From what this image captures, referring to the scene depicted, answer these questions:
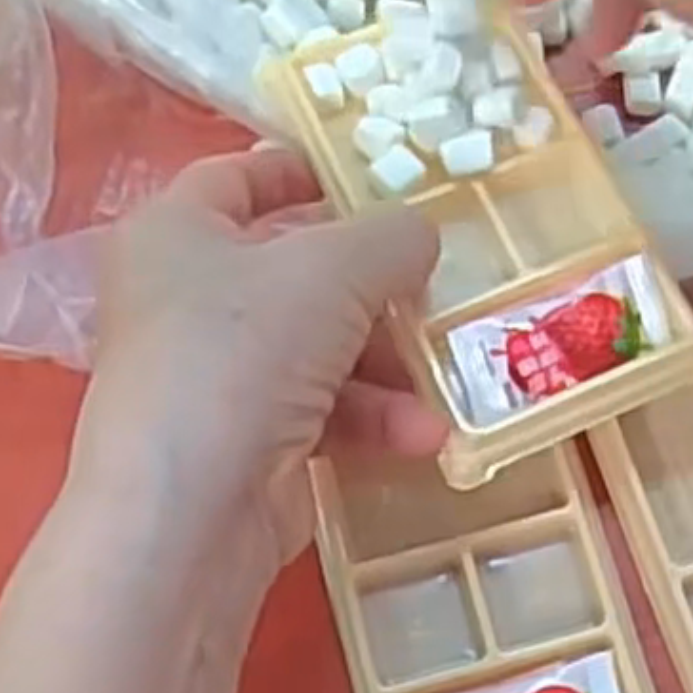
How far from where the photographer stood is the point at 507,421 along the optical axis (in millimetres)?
341

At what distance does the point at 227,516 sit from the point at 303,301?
0.050 meters

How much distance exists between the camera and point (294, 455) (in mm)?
295

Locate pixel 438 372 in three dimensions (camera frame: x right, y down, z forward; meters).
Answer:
(0.024, 0.007, 0.346)

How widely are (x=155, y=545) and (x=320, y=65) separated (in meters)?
0.170

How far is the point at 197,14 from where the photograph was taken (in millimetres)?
400

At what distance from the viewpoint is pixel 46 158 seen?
1.334 feet

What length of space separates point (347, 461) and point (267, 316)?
11.2cm

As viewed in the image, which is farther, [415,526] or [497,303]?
[415,526]

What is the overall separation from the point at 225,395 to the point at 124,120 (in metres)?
0.180

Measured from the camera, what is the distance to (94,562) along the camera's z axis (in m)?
0.263

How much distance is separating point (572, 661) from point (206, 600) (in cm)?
12.5

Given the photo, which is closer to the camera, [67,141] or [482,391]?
[482,391]

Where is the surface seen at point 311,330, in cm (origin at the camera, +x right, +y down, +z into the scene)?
(-0.7, -0.4, 29.5)

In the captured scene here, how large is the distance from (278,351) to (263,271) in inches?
0.76

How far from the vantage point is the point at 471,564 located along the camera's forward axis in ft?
1.203

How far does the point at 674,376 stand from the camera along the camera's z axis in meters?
0.349

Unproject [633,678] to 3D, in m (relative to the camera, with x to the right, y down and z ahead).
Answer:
(0.076, 0.088, 0.354)

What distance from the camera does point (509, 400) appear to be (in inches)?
13.60

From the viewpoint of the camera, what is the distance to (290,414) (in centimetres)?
28.9

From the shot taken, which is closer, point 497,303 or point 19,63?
point 497,303
